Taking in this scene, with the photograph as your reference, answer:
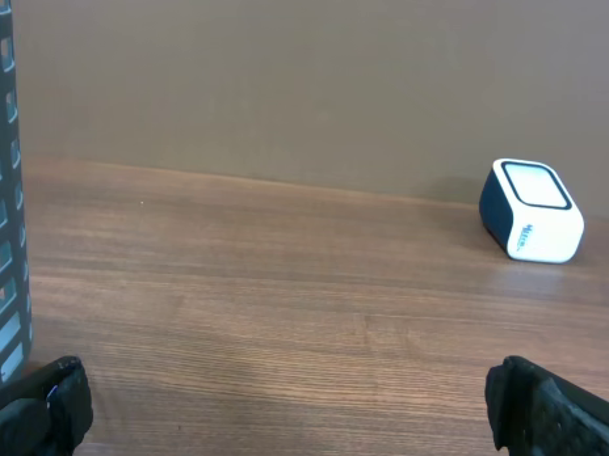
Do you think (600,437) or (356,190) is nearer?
(600,437)

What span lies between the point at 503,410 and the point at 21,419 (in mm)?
97

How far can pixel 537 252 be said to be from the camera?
511mm

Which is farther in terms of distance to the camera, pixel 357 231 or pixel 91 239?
pixel 357 231

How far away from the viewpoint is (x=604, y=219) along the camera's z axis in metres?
0.658

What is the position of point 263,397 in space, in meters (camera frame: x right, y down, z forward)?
(-0.029, 0.118, 0.295)

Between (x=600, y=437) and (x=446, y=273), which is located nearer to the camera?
(x=600, y=437)

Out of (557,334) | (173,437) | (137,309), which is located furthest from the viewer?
(557,334)

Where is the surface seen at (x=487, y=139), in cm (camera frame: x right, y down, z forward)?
(25.4, -12.3, 59.5)

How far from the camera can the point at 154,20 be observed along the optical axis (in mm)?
519

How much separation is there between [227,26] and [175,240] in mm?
276

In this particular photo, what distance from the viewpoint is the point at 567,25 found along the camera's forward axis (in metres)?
0.526

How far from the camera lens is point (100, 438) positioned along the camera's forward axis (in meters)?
0.253

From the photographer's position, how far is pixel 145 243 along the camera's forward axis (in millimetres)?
439

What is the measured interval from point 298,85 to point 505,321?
1.223 feet

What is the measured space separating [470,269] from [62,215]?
1.508ft

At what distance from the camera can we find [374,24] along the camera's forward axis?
1.719 feet

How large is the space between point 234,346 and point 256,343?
1.8 cm

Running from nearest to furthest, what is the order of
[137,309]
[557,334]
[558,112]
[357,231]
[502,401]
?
[502,401] → [137,309] → [557,334] → [357,231] → [558,112]

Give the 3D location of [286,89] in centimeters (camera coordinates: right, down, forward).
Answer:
(-2.4, -18.2, 56.1)

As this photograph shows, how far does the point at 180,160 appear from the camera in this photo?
606mm

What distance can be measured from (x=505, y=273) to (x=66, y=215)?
0.497 m

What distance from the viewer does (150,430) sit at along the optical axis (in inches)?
10.31
